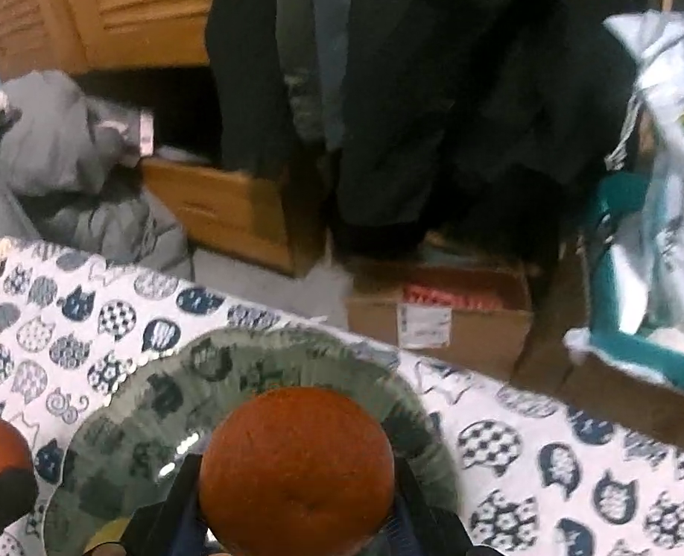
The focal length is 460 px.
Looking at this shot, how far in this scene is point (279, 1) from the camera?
41.8 centimetres

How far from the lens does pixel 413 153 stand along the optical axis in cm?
45.8

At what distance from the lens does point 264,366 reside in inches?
12.43

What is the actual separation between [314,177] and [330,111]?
0.310 metres

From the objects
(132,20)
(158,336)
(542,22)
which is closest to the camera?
(158,336)

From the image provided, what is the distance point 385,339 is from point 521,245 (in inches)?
11.15

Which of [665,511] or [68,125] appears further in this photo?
[68,125]

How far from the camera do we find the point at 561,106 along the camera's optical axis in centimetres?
42.0

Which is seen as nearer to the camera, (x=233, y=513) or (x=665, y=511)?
(x=233, y=513)

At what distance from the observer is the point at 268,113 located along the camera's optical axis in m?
0.521

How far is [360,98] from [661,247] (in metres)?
0.337

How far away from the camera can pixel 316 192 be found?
31.70 inches

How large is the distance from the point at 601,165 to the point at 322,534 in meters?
0.511

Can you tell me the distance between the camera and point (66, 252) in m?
0.414

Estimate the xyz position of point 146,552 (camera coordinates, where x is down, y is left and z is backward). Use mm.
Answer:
(49, 35, -67)

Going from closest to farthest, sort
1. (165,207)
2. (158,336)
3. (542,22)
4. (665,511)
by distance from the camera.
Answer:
(665,511), (158,336), (542,22), (165,207)

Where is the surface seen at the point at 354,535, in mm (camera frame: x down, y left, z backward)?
(55, -4, -88)

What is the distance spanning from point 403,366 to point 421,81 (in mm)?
262

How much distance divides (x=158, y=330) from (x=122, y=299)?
0.054 meters

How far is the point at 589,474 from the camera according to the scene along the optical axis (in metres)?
0.246

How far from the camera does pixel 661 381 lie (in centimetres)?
35.8

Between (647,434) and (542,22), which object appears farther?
(647,434)

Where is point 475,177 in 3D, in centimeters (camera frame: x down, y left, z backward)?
(-12.5, -16.3, -53.8)
